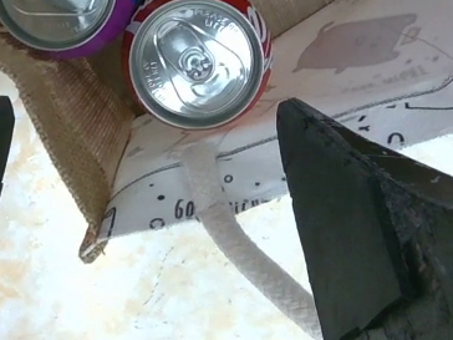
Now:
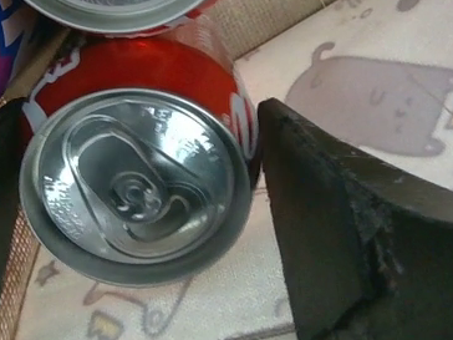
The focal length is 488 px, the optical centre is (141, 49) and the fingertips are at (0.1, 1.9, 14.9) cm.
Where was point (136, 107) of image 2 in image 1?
[198, 11]
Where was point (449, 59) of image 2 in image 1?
[405, 9]
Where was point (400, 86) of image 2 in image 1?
[375, 31]
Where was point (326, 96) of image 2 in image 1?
[327, 49]
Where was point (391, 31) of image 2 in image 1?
[370, 4]
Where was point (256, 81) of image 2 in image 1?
[279, 53]
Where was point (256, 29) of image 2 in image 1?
[280, 22]
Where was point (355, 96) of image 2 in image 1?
[346, 44]
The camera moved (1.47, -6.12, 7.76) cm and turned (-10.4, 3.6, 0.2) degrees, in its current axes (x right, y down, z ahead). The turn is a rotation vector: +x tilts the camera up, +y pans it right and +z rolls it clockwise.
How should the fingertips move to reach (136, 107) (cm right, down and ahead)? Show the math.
Match in image 1: (198, 11)
Lens distortion: small
Without the rotation = (198, 11) rotated by (10.4, -3.6, -0.2) degrees = (168, -80)
Parallax in y = -80 − 107 = -187 px
Pixels from centre = -80 − 49 = -129 px
Depth = (focal length × move down − pixels from centre × move ahead) ÷ parallax = (488 × (-6.12) − (-129) × 7.76) ÷ (-187) = (-2986.56 − (-1001.04)) ÷ (-187) = -1985.52 ÷ (-187) = 10.6 cm
Right of the camera = (x − centre x) × depth ÷ focal length = (136 − 141) × 10.6 ÷ 488 = -0.1 cm
Down from the camera = (y − centre y) × depth ÷ focal length = (107 − 49) × 10.6 ÷ 488 = 1.3 cm
Offset = (right, down, depth) − fingertips = (-0.1, 1.3, 10.6) − (0.1, 1.9, 14.9) = (-0.2, -0.6, -4.3) cm
Between the fingers? no
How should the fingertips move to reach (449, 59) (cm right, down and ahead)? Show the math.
Match in image 1: (405, 9)
Lens distortion: small
Without the rotation = (405, 9) rotated by (10.4, -3.6, -0.2) degrees = (374, -81)
Parallax in y = -81 − 59 = -140 px
Pixels from centre = -81 − 49 = -130 px
Depth = (focal length × move down − pixels from centre × move ahead) ÷ parallax = (488 × (-6.12) − (-130) × 7.76) ÷ (-140) = (-2986.56 − (-1008.8)) ÷ (-140) = -1977.76 ÷ (-140) = 14.1 cm
Right of the camera = (x − centre x) × depth ÷ focal length = (449 − 141) × 14.1 ÷ 488 = 8.9 cm
Down from the camera = (y − centre y) × depth ÷ focal length = (59 − 49) × 14.1 ÷ 488 = 0.3 cm
Offset = (right, down, depth) − fingertips = (8.9, 0.3, 14.1) − (0.1, 1.9, 14.9) = (8.8, -1.6, -0.8) cm
Between the fingers? no
